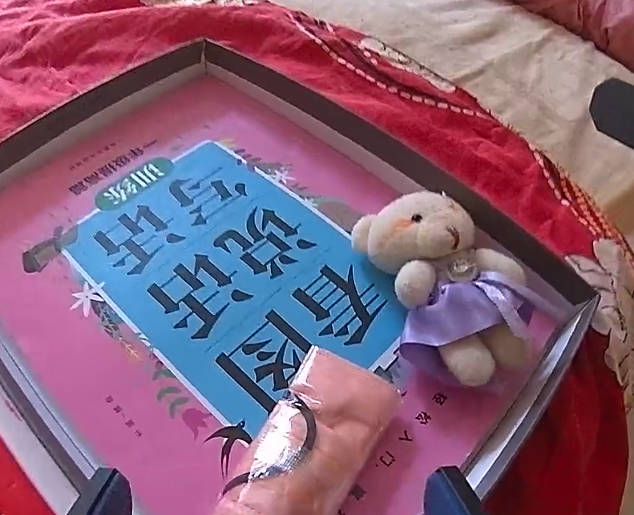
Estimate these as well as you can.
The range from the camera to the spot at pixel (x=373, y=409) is 0.19 meters.
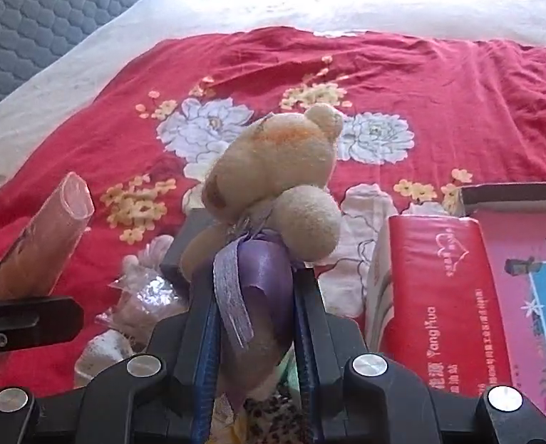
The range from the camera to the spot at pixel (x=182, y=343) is 0.09 meters.
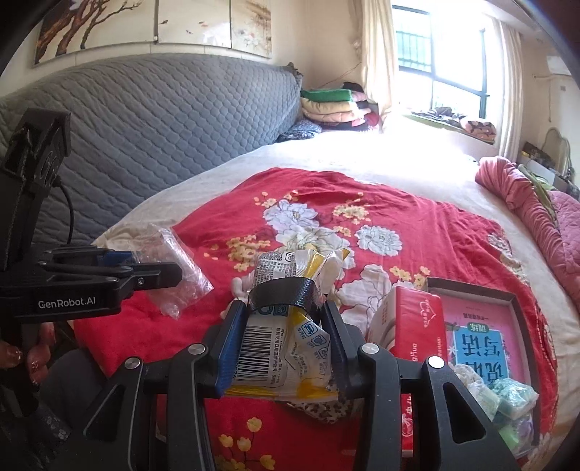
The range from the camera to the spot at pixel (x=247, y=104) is 1.04 meters.
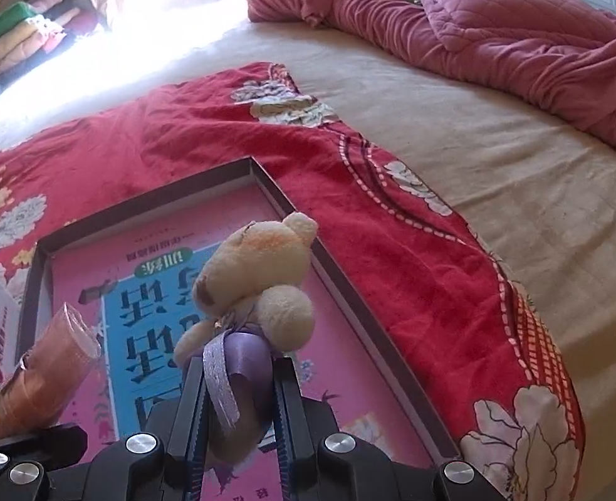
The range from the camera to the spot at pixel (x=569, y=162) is 0.36 meters.
